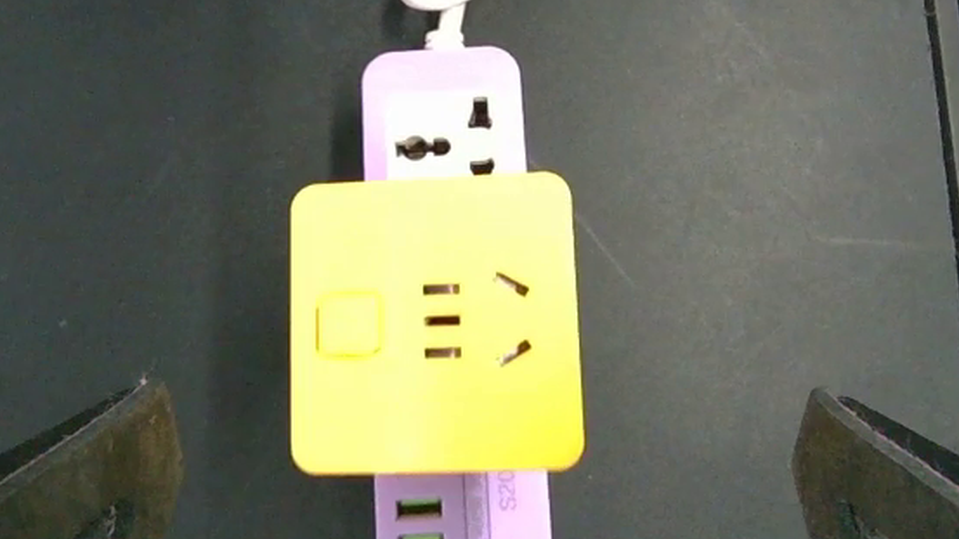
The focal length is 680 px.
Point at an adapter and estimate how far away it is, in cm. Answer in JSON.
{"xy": [456, 536], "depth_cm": 18.6}
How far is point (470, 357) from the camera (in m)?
0.134
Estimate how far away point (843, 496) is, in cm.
8.2
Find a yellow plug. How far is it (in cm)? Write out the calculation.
Pixel: (434, 324)
Edge pixels: (428, 180), (438, 471)
Size in pixels = sqrt((438 - 428)^2 + (471 - 180)^2) = 291 px
True size: about 5.8 cm
Depth = focal length * true size / size in pixels = 680 * 5.8 / 291 = 13.6 cm
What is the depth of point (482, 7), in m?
0.243
